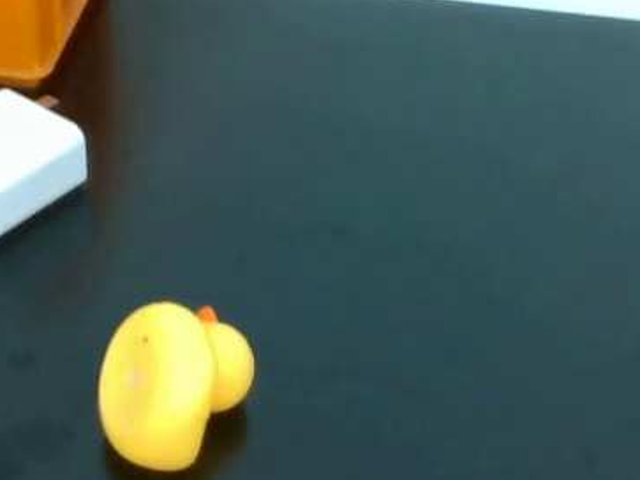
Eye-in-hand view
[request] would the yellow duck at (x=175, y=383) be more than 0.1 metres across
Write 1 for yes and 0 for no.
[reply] 0
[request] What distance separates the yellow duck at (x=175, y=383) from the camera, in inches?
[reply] 12.9 inches.
